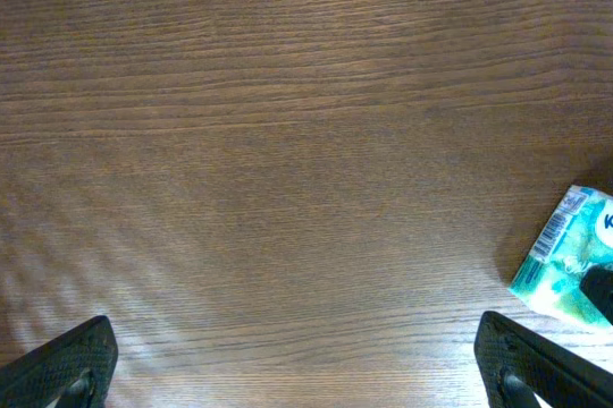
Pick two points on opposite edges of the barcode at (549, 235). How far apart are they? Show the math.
Physical size ≈ 2.9 cm
Opposite edges: (538, 257), (563, 213)
Size in the image = √((563 − 538)² + (257 − 213)²) = 51 px
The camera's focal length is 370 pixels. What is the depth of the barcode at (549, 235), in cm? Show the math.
Distance from the camera = focal length × physical size / size in the image = 370 × 2.9 / 51 = 21.0 cm
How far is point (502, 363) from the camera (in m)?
0.084
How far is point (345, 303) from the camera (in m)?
0.250
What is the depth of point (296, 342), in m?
0.260
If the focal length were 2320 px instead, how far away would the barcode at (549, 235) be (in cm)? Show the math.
Distance from the camera = focal length × physical size / size in the image = 2320 × 2.9 / 51 = 131.9 cm
